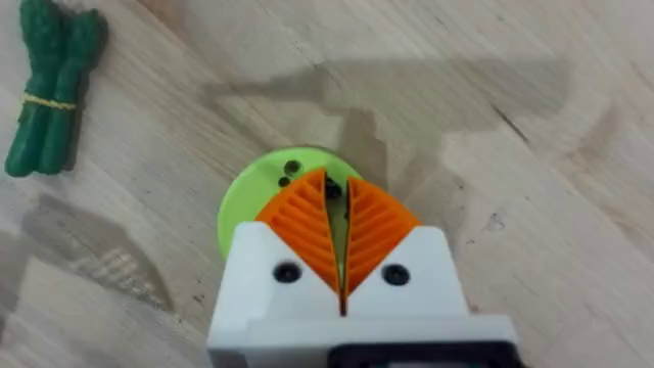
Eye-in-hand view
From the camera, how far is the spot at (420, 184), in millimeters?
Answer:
222 millimeters
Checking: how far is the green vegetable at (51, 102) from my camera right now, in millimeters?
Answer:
199 millimeters
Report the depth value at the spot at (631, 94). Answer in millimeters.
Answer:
210 millimeters
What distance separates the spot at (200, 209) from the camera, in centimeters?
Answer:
22.9 centimeters
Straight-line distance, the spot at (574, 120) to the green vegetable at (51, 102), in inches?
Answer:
11.4 inches
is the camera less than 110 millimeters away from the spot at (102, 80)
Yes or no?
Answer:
no
